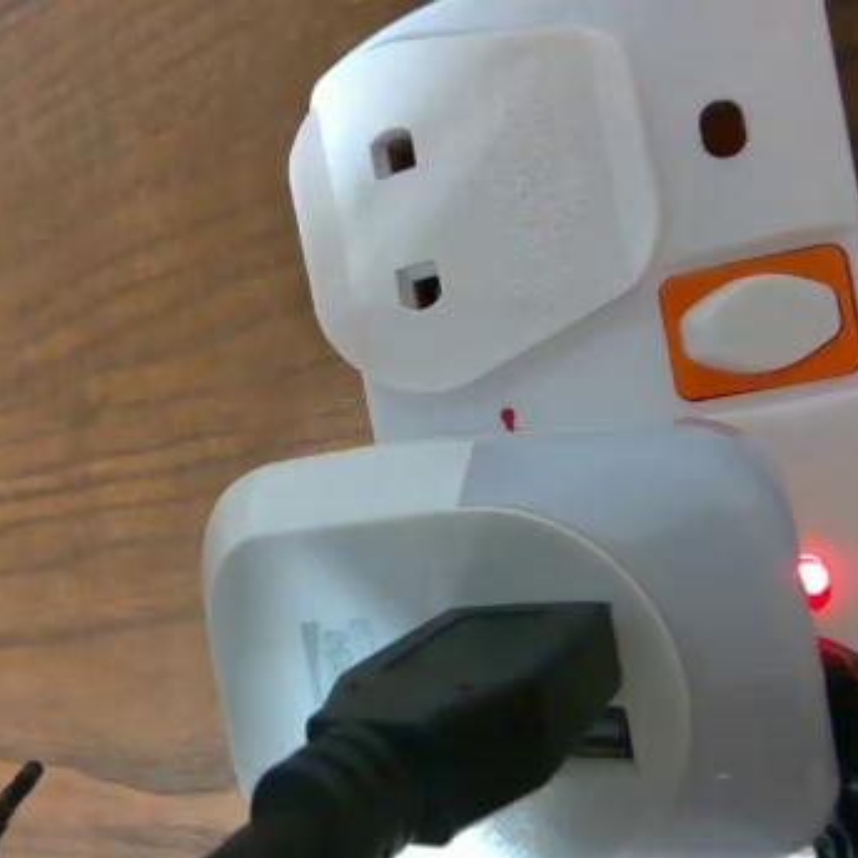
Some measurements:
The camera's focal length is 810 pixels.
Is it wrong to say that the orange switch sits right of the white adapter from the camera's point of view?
No

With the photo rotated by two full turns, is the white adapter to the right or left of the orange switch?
Left

